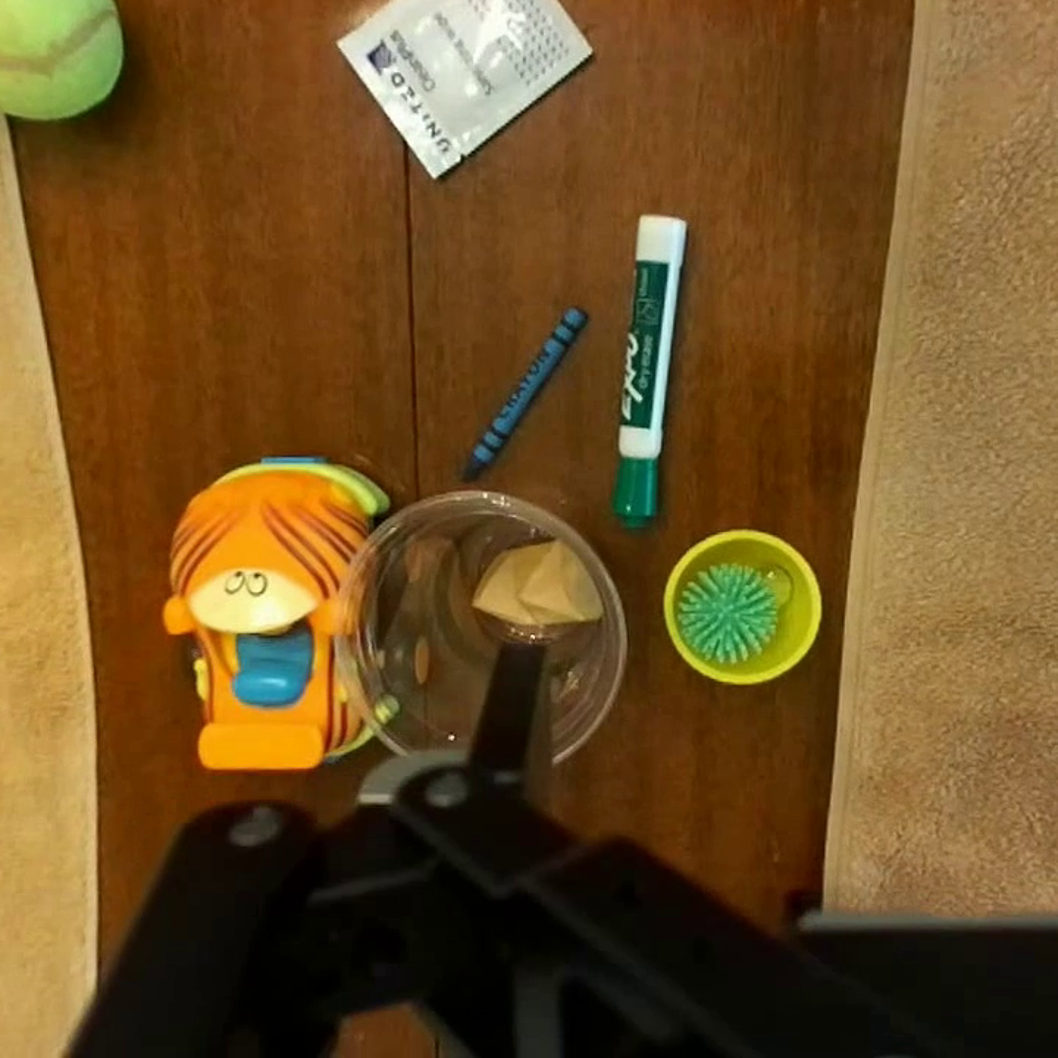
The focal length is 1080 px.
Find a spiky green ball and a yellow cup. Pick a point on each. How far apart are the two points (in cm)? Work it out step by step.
Spiky green ball: pixel (723, 612), depth ≈ 40.8 cm
Yellow cup: pixel (756, 548), depth ≈ 40.8 cm
Gap across the image ≈ 2.7 cm
Depth gap = 40.8 − 40.8 = 0.0 cm
Straight-line distance = √(gap across the image² + depth gap²) = √(2.7² + 0.0²) = 2.7 cm
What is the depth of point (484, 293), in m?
0.432
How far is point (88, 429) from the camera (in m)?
0.459
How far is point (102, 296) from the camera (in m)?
0.450
